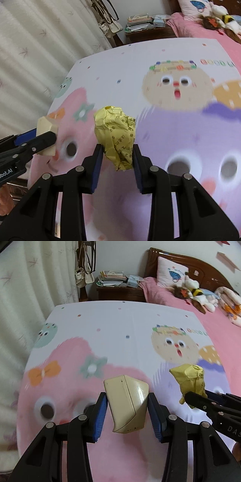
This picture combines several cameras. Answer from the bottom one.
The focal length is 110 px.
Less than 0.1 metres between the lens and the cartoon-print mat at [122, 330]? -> No.
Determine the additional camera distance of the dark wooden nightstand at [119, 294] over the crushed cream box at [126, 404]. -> 0.870 metres.
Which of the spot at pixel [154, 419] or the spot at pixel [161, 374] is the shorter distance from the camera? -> The spot at pixel [154, 419].
